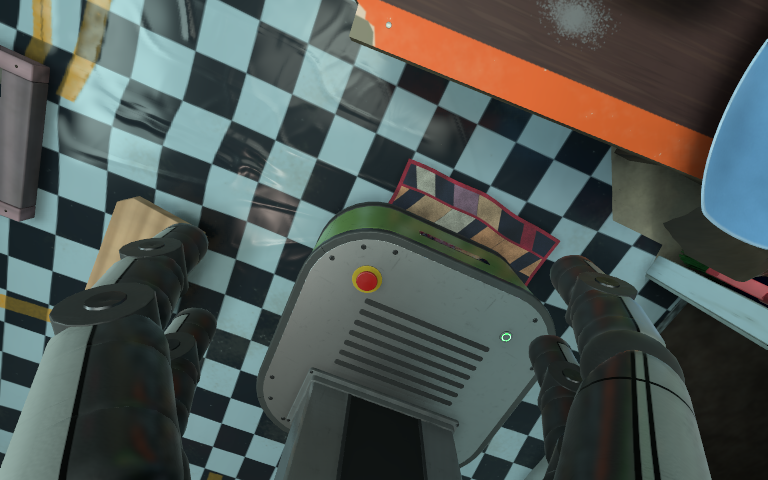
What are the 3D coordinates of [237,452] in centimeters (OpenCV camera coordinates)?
(-44.6, 64.7, 100.0)

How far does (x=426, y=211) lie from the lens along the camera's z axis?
733 millimetres

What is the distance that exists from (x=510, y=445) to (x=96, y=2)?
4.711ft

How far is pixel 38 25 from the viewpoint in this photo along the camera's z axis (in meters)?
0.62

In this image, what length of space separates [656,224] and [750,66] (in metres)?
0.55

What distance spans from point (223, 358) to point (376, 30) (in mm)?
877

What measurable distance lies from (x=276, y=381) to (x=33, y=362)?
82.2cm

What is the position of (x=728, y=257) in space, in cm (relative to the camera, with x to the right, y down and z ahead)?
(64.3, 3.3, 61.3)

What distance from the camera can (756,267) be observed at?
0.58m

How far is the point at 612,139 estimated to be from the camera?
338 mm

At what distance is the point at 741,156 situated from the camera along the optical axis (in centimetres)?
33.7

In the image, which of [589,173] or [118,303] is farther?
[589,173]

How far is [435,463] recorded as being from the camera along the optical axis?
0.52 metres

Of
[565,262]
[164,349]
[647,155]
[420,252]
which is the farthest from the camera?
[420,252]

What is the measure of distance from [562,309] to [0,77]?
1.29 meters

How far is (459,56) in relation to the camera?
31.4 cm

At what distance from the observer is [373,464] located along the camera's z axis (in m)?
0.48

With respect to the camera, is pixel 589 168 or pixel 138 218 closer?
pixel 138 218

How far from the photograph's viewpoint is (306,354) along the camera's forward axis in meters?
0.57

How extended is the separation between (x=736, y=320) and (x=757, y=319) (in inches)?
1.12

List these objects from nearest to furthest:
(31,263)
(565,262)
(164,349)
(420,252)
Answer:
(164,349) → (565,262) → (420,252) → (31,263)

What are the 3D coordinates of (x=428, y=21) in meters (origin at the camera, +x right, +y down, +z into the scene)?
(0.041, -0.203, 0.305)
